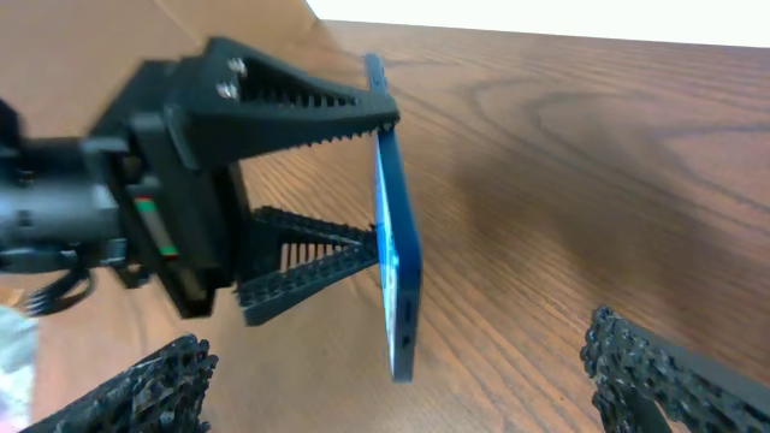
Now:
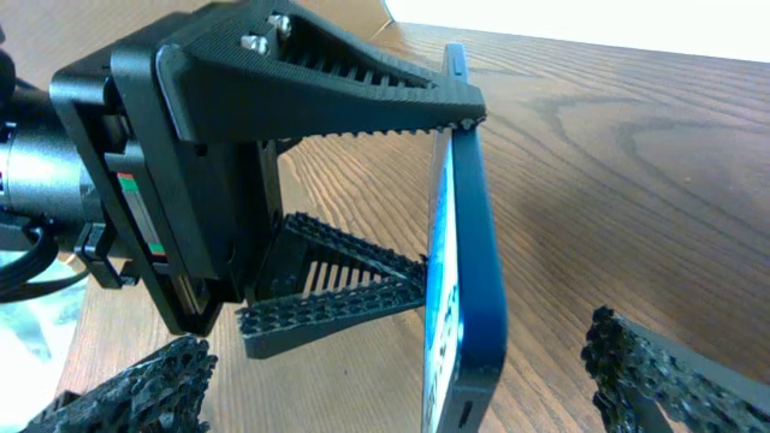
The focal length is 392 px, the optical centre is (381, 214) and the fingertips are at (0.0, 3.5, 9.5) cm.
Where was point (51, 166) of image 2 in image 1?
[72, 201]
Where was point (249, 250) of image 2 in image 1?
[230, 243]
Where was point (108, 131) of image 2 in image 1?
[124, 168]
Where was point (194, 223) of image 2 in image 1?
[198, 226]
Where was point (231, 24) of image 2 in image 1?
[207, 78]
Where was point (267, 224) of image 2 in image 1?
[241, 219]
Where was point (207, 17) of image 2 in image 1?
[186, 75]
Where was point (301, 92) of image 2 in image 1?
[267, 123]
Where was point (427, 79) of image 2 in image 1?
[354, 96]
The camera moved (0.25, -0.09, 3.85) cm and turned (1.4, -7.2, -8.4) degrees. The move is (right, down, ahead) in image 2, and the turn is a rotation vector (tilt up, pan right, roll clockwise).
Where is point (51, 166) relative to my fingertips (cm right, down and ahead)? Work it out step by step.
Match in image 1: (72, 201)
Lens distortion: small
With the camera's turn undone = (72, 201) rotated by (-1.4, 7.2, 8.4) degrees = (149, 173)
Disparity in x = 149 - 51 = 98 px
Pixels from centre = 149 - 381 = -232 px
Depth = (focal length * move right - pixels from centre * move ahead) / disparity = (392 * 0.25 - (-232) * 3.85) / 98 = (98 - (-893.2)) / 98 = 991.2 / 98 = 10.1 cm
Right of the camera = (x - centre x) * depth / focal length = (51 - 381) * 10.1 / 392 = -8.5 cm
Down from the camera = (y - centre y) * depth / focal length = (166 - 214) * 10.1 / 392 = -1.2 cm
Offset = (right, down, depth) - fingertips = (-8.5, -1.2, 10.1) - (0.0, 3.5, 9.5) = (-8.5, -4.7, 0.6) cm
Would closing now pinch that exact spot? no
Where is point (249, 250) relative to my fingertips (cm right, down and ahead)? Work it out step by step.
Match in image 1: (230, 243)
Lens distortion: small
With the camera's turn undone = (230, 243) rotated by (-1.4, 7.2, 8.4) degrees = (281, 233)
Disparity in x = 281 - 249 = 32 px
Pixels from centre = 281 - 381 = -100 px
Depth = (focal length * move right - pixels from centre * move ahead) / disparity = (392 * 0.25 - (-100) * 3.85) / 32 = (98 - (-385)) / 32 = 483 / 32 = 15.1 cm
Right of the camera = (x - centre x) * depth / focal length = (249 - 381) * 15.1 / 392 = -5.1 cm
Down from the camera = (y - centre y) * depth / focal length = (250 - 214) * 15.1 / 392 = 1.4 cm
Offset = (right, down, depth) - fingertips = (-5.1, 1.4, 15.1) - (0.0, 3.5, 9.5) = (-5.1, -2.1, 5.6) cm
Would closing now pinch that exact spot? no
